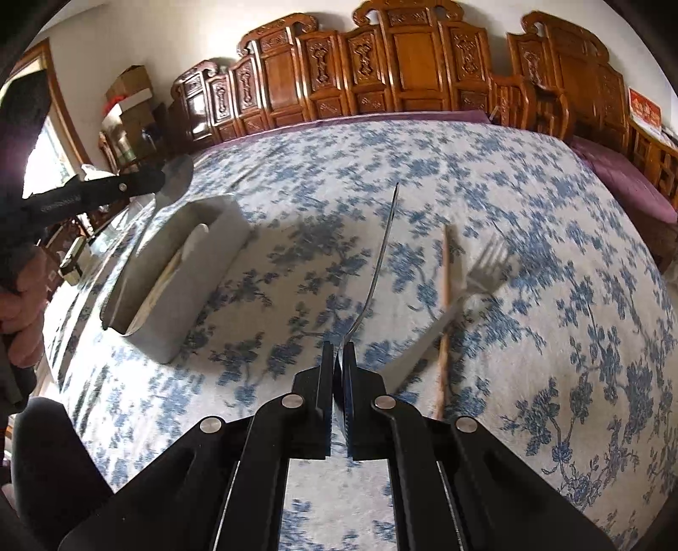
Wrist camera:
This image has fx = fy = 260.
what depth is the surface at [337, 508] at
1: 11.3 centimeters
2: 6.1 centimeters
Answer:
1: 11.3 centimeters
what depth is the surface at [284, 100] at
1: 112.8 centimeters
2: 193.0 centimeters
Answer:
1: 112.8 centimeters
what depth is the surface at [511, 391] at
1: 6.6 centimeters
2: 13.4 centimeters
Answer:
2: 13.4 centimeters
what depth is the surface at [390, 203] at
1: 29.4 centimeters
2: 58.4 centimeters
3: 116.0 centimeters
4: 230.3 centimeters
Answer:
1: 29.4 centimeters
what depth is the surface at [411, 99] at
1: 399.2 centimeters
2: 93.6 centimeters
3: 193.3 centimeters
Answer:
2: 93.6 centimeters
what depth is the surface at [209, 80] at
1: 204.4 centimeters
2: 114.0 centimeters
3: 656.9 centimeters
4: 366.4 centimeters
Answer:
2: 114.0 centimeters
What's the distance from my viewpoint to the surface at [509, 379]?
1: 14.0 centimeters
2: 7.6 centimeters
3: 2.2 centimeters
4: 4.1 centimeters
Answer:
1: 14.0 centimeters
